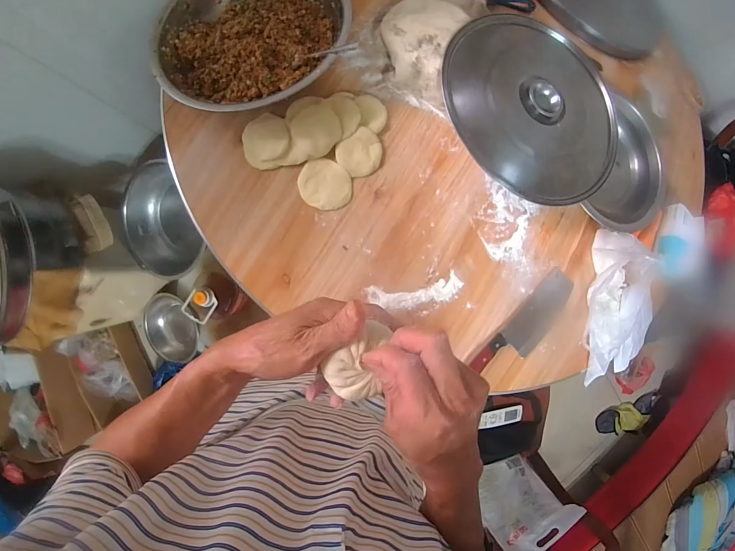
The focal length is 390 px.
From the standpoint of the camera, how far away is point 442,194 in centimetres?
68.4

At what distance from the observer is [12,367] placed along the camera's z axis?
3.237 ft

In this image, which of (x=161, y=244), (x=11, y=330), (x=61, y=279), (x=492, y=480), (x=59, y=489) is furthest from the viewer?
(x=161, y=244)

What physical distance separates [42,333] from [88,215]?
0.332 m

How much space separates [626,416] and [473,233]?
4.841ft

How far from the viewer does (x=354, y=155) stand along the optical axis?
666 mm

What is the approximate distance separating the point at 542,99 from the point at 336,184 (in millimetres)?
406

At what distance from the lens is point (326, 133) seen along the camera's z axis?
648 millimetres

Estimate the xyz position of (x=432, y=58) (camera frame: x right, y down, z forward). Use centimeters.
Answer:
(12.3, -37.3, 58.8)

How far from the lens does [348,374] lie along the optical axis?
308 mm

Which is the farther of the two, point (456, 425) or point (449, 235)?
point (449, 235)

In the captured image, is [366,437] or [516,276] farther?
[516,276]

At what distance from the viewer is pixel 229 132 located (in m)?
0.660

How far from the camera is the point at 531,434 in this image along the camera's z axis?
101.9 centimetres

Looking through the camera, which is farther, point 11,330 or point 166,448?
point 11,330

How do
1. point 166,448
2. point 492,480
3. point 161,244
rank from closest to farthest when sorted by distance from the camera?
1. point 166,448
2. point 492,480
3. point 161,244

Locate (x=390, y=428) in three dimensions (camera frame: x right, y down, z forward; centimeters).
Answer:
(2.1, 12.2, 29.3)

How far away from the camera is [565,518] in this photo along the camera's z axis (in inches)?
29.46

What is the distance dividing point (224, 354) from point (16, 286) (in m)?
0.626

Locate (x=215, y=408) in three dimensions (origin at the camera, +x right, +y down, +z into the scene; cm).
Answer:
(-13.8, 12.4, 32.3)

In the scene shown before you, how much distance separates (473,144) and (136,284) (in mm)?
1256

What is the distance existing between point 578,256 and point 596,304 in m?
0.104

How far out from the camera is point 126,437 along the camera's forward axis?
294 millimetres
